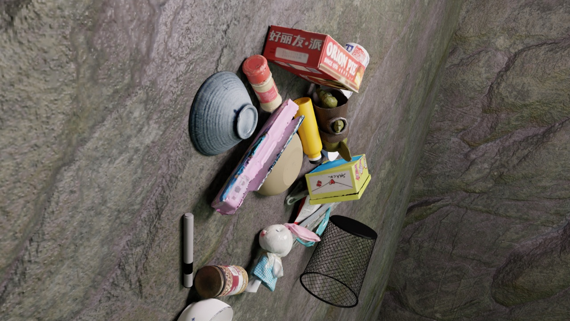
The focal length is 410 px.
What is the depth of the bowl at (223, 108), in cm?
63.3
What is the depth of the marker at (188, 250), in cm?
66.8
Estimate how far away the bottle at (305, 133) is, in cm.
87.4
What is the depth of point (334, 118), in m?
0.869
